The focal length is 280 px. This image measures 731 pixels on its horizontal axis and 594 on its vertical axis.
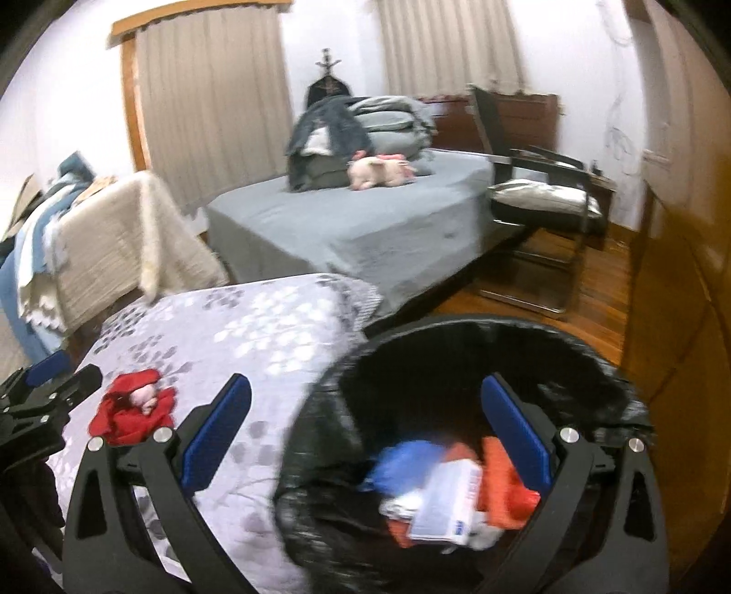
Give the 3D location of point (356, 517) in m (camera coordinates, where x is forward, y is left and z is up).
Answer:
(0.201, 0.010, -0.202)

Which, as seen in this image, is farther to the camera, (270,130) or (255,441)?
(270,130)

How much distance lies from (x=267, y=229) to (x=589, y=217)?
1.168 meters

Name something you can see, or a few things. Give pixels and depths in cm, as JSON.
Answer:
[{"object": "black-lined trash bin", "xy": [590, 379], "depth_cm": 22.4}]

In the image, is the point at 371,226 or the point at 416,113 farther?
the point at 416,113

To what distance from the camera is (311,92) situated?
227.8 cm

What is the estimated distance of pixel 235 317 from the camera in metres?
0.418

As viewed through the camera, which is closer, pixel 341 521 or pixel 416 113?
pixel 341 521

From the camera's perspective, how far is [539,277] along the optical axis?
1.245 meters

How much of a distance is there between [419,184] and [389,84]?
2.066 meters

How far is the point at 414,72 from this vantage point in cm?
202.7

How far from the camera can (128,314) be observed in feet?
1.591

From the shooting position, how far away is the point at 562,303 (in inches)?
40.82

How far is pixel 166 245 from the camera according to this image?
1.866ft

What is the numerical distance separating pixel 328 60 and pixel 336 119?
5.796 ft

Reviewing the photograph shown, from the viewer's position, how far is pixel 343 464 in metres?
0.211

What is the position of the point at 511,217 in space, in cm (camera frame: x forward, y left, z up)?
(94.5, -55.4, 31.8)

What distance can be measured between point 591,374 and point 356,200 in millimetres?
996
